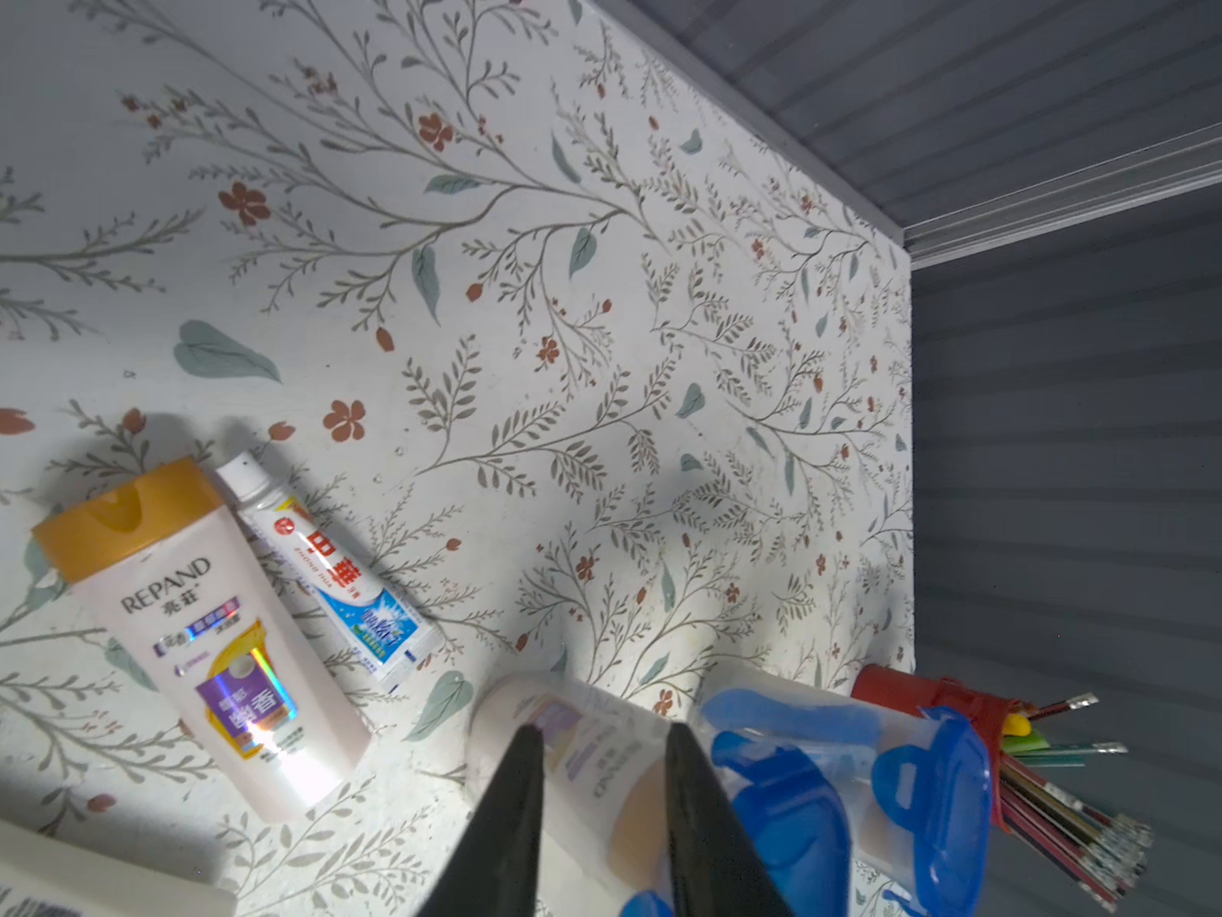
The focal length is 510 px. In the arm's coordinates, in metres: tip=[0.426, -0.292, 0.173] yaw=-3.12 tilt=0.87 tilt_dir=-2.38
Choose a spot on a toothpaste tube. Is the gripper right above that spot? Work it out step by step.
Toothpaste tube: pixel (335, 578)
Going straight down, the gripper lands at: (362, 618)
Gap right in the picture ≈ -0.012 m
Gap up in the picture ≈ 0.016 m
Picture right, in the arm's axes = (cos(yaw), sin(yaw)) = (cos(-3.12), sin(-3.12)) = (-1.000, -0.022)
Picture up, in the arm's axes = (-sin(yaw), cos(yaw)) = (0.022, -1.000)
Move = gap right · picture right + gap up · picture up = -0.012 · (-1.000, -0.022) + 0.016 · (0.022, -1.000) = (0.012, -0.016) m
Goal = tip + move = (0.426, -0.292) + (0.012, -0.016) = (0.438, -0.308) m
Distance to move = √(0.012² + (-0.016)²) = 0.02000 m
Lined up (within 0.02 m)? 0.02000 ≥ 0.02, so no
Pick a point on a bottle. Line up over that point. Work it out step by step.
Bottle: pixel (604, 762)
Going straight down, the gripper lands at: (362, 618)
Gap right in the picture ≈ 0.058 m
Gap up in the picture ≈ -0.042 m
Picture right, in the arm's axes = (cos(yaw), sin(yaw)) = (cos(-3.12), sin(-3.12)) = (-1.000, -0.022)
Picture up, in the arm's axes = (-sin(yaw), cos(yaw)) = (0.022, -1.000)
Move = gap right · picture right + gap up · picture up = 0.058 · (-1.000, -0.022) + (-0.042) · (0.022, -1.000) = (-0.059, 0.041) m
Goal = tip + move = (0.426, -0.292) + (-0.059, 0.041) = (0.367, -0.251) m
Distance to move = √((-0.059)² + 0.041²) = 0.072 m
Lined up before the move (within 0.02 m)? 0.072 ≥ 0.02, so no
